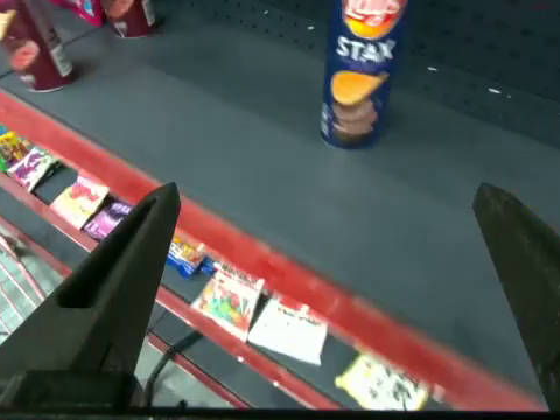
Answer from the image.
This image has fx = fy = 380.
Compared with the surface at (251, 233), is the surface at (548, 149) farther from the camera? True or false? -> true
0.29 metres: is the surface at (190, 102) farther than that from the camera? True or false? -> true
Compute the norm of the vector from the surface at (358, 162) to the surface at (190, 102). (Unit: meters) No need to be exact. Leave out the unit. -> 0.22
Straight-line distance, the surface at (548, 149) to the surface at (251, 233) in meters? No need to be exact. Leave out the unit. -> 0.36
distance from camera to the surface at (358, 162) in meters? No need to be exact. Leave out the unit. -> 0.42
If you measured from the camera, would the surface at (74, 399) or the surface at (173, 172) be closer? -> surface at (74, 399)
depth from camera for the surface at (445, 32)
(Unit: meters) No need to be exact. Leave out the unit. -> 0.43
